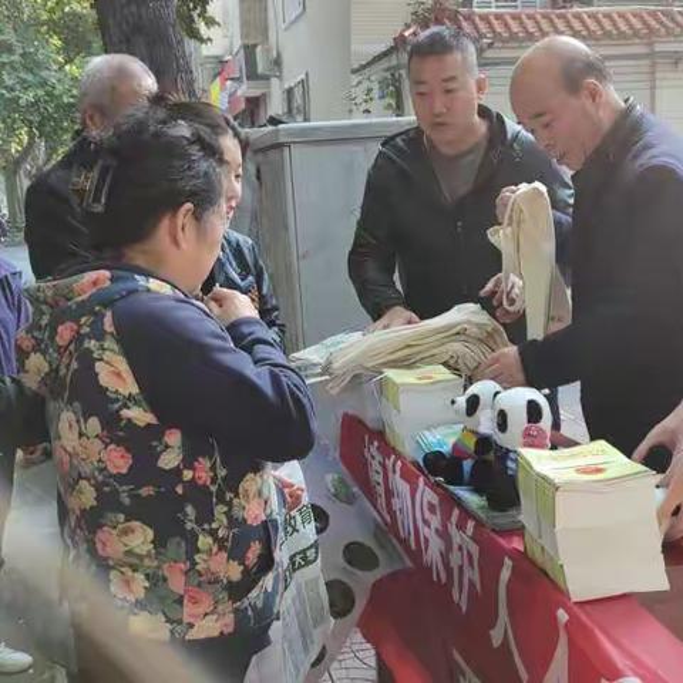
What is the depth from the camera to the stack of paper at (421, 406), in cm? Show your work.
Opposite edges: (411, 368), (411, 458)
Actual span across the line of sight: about 20.9 cm
Span in pixels = 458 - 368 = 90 px
Focal length: about 880 px
Distance from the camera = focal length * actual span / span in pixels = 880 * 20.9 / 90 = 204.4 cm
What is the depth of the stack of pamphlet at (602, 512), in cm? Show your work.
Opposite edges: (593, 440), (592, 600)
Actual span across the line of sight: about 23.4 cm
Span in pixels = sqrt((593 - 592)^2 + (600 - 440)^2) = 160 px
Distance from the camera = focal length * actual span / span in pixels = 880 * 23.4 / 160 = 128.7 cm
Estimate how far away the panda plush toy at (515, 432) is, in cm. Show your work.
Opposite edges: (524, 387), (516, 507)
Actual span across the line of sight: about 23.3 cm
Span in pixels = sqrt((524 - 516)^2 + (507 - 387)^2) = 120 px
Distance from the camera = focal length * actual span / span in pixels = 880 * 23.3 / 120 = 170.9 cm
